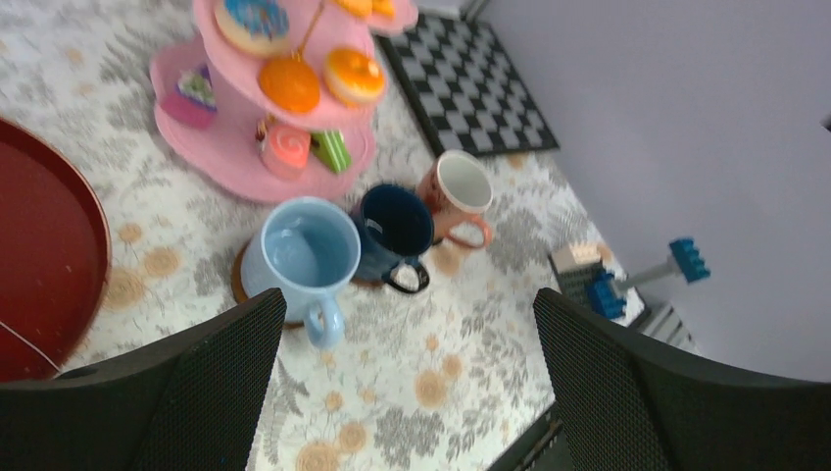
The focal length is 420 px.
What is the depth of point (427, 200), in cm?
50.3
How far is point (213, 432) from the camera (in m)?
0.096
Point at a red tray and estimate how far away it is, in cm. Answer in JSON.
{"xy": [53, 221], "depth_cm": 36.0}
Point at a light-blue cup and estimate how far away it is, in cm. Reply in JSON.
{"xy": [301, 257], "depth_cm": 45.0}
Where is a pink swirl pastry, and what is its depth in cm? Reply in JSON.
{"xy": [286, 139], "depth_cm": 47.6}
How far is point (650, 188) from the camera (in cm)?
77.0
